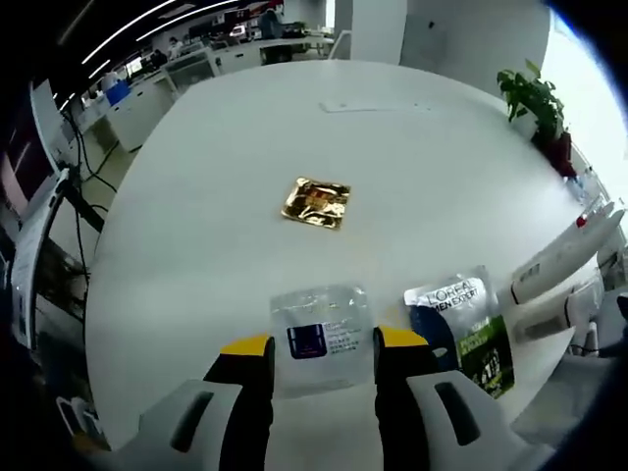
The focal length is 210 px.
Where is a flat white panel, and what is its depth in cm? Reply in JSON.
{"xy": [373, 106], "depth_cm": 37.1}
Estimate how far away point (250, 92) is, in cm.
43.8
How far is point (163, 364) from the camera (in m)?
0.131
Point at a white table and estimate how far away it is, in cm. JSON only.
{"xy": [196, 196], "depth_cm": 23.9}
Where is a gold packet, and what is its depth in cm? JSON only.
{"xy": [316, 202], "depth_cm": 22.7}
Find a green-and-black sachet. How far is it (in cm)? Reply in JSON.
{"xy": [461, 324], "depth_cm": 14.9}
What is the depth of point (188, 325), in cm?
15.6
